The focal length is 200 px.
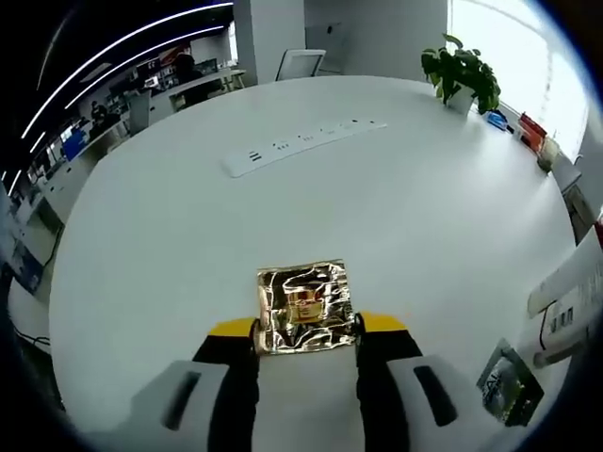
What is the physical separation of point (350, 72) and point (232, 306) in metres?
3.183

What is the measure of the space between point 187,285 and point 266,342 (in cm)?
8.0

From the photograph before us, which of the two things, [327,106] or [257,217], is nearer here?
[257,217]

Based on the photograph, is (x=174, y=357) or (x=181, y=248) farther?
(x=181, y=248)

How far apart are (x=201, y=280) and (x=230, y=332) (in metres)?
0.076

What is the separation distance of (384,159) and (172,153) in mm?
360

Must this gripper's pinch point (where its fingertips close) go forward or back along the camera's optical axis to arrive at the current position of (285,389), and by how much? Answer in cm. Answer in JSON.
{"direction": "back", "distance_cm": 3.3}

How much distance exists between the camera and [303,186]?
20.7cm

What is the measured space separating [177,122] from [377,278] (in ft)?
2.018

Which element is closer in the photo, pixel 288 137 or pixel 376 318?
pixel 376 318

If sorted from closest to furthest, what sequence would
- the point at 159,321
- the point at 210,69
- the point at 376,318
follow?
the point at 376,318 → the point at 159,321 → the point at 210,69

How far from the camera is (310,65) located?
33.76 inches

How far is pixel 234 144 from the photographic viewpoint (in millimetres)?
284

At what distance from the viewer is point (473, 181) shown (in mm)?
219

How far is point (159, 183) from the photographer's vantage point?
0.235 m

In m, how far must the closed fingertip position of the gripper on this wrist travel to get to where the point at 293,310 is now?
0.009

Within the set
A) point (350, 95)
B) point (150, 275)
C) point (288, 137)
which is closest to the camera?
point (150, 275)

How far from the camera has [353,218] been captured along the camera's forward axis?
0.177 meters

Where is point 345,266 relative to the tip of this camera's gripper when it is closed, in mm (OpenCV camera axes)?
(33, -19, 23)

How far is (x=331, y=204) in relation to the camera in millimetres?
189

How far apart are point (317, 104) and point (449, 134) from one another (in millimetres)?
319

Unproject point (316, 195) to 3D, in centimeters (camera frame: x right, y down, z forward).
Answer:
(1.1, -3.0, 19.8)

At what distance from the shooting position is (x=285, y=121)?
332 mm

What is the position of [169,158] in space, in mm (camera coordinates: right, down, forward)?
(-246, -120, 282)

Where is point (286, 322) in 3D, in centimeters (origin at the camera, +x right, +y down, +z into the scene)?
(-1.2, 6.5, 12.0)

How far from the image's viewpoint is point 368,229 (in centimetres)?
16.9

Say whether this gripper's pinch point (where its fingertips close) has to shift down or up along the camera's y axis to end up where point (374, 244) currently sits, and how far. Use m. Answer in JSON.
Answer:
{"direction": "up", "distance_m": 0.034}
